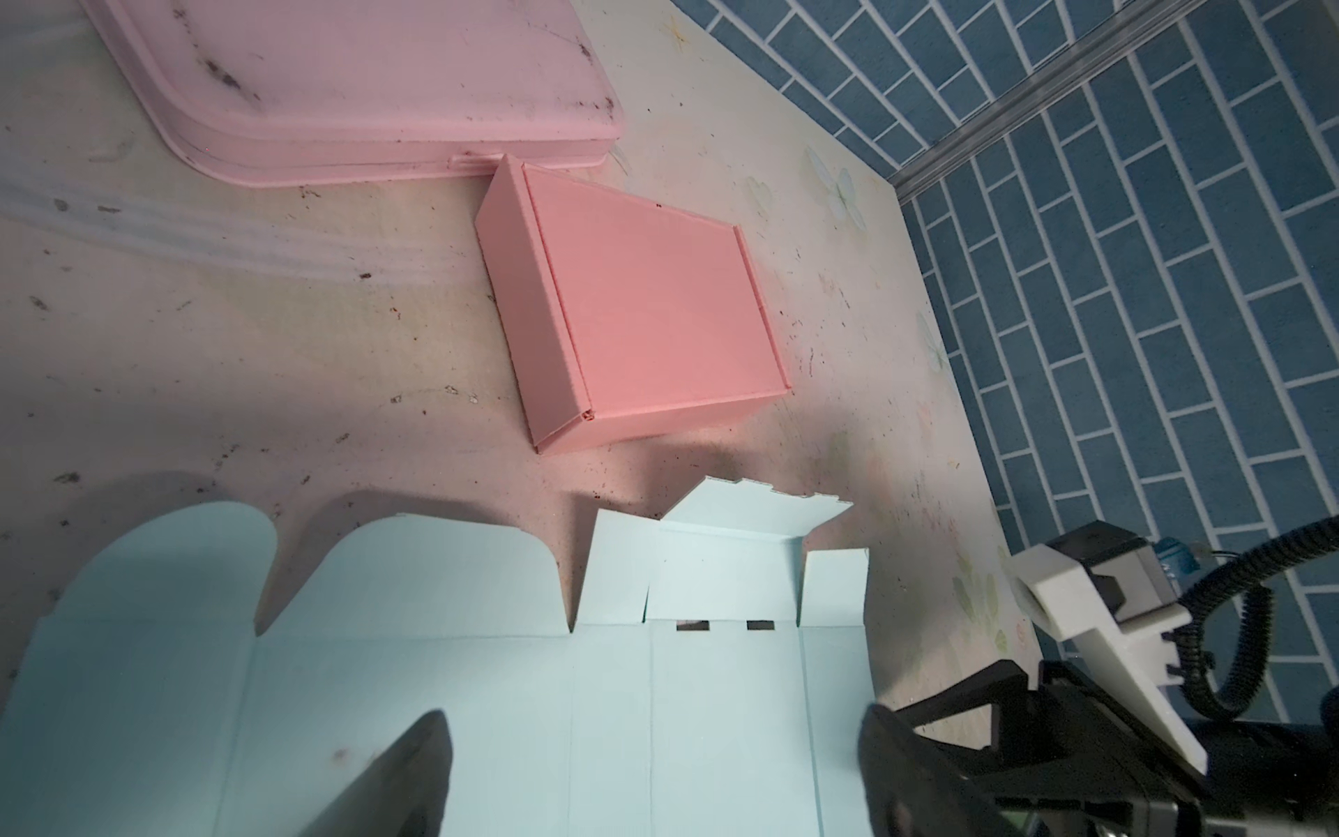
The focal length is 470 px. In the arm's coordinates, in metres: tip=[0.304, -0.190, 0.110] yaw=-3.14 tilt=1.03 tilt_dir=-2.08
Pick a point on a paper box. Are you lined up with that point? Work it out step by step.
Paper box: at (178, 727)
Spot straight below the gripper: (464, 702)
Error right in the picture ≈ -0.073 m
Error up in the picture ≈ -0.003 m
Picture right, in the arm's axes = (cos(yaw), sin(yaw)) = (cos(-3.14), sin(-3.14)) = (-1.000, -0.002)
Picture up, in the arm's axes = (-sin(yaw), cos(yaw)) = (0.002, -1.000)
Move = error right · picture right + error up · picture up = -0.073 · (-1.000, -0.002) + (-0.003) · (0.002, -1.000) = (0.073, 0.003) m
New position = tip + move = (0.304, -0.190) + (0.073, 0.003) = (0.377, -0.187) m
Distance to move = √(0.073² + 0.003²) = 0.073 m
Lined up (within 0.02 m)? 0.073 ≥ 0.02, so no
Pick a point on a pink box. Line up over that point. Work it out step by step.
Pink box: at (625, 286)
Spot straight below the gripper: (464, 702)
Error right in the picture ≈ 0.031 m
Error up in the picture ≈ 0.155 m
Picture right, in the arm's axes = (cos(yaw), sin(yaw)) = (cos(-3.14), sin(-3.14)) = (-1.000, -0.002)
Picture up, in the arm's axes = (-sin(yaw), cos(yaw)) = (0.002, -1.000)
Move = error right · picture right + error up · picture up = 0.031 · (-1.000, -0.002) + 0.155 · (0.002, -1.000) = (-0.031, -0.155) m
New position = tip + move = (0.304, -0.190) + (-0.031, -0.155) = (0.273, -0.345) m
Distance to move = √((-0.031)² + (-0.155)²) = 0.158 m
Lined up before the move (within 0.02 m)? 0.158 ≥ 0.02, so no
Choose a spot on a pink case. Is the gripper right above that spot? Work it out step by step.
Pink case: at (286, 91)
Spot straight below the gripper: (464, 702)
Error right in the picture ≈ -0.093 m
Error up in the picture ≈ 0.170 m
Picture right, in the arm's axes = (cos(yaw), sin(yaw)) = (cos(-3.14), sin(-3.14)) = (-1.000, -0.002)
Picture up, in the arm's axes = (-sin(yaw), cos(yaw)) = (0.002, -1.000)
Move = error right · picture right + error up · picture up = -0.093 · (-1.000, -0.002) + 0.170 · (0.002, -1.000) = (0.093, -0.170) m
New position = tip + move = (0.304, -0.190) + (0.093, -0.170) = (0.397, -0.360) m
Distance to move = √(0.093² + (-0.170)²) = 0.194 m
Lined up (within 0.02 m)? 0.194 ≥ 0.02, so no
